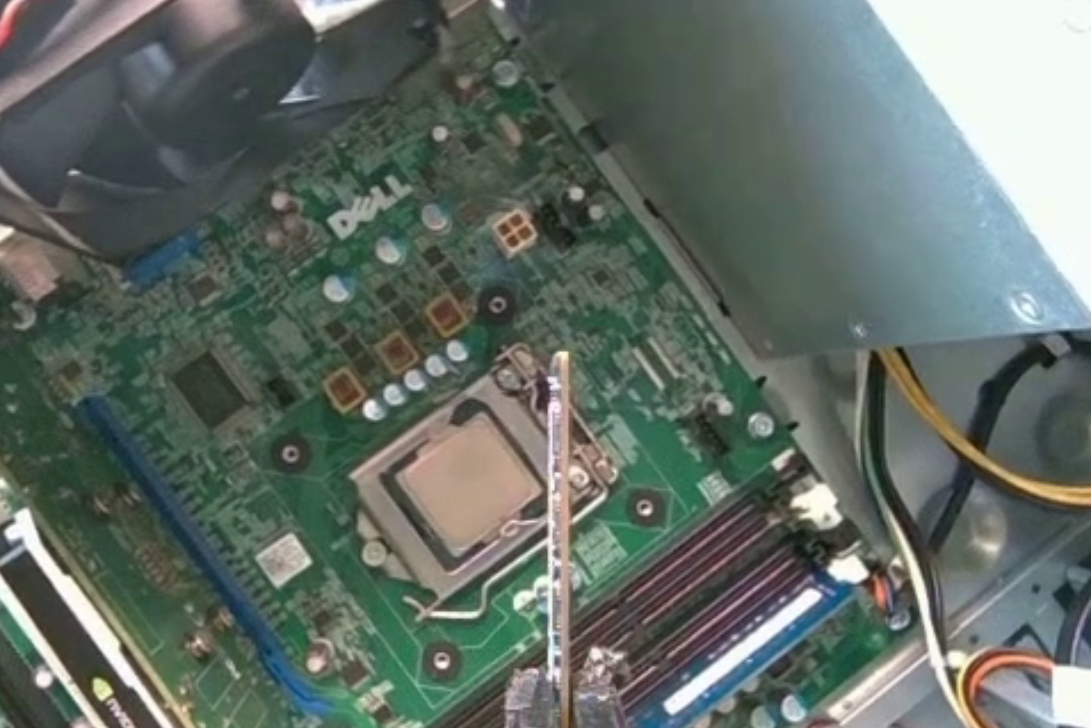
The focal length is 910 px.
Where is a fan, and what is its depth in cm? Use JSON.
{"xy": [259, 7], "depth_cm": 16.0}
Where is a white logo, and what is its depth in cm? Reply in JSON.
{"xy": [364, 208], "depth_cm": 27.1}
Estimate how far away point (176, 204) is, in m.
0.21
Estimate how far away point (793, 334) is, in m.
0.25
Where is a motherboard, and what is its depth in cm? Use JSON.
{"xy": [192, 510], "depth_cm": 26.4}
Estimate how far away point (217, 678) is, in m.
0.22
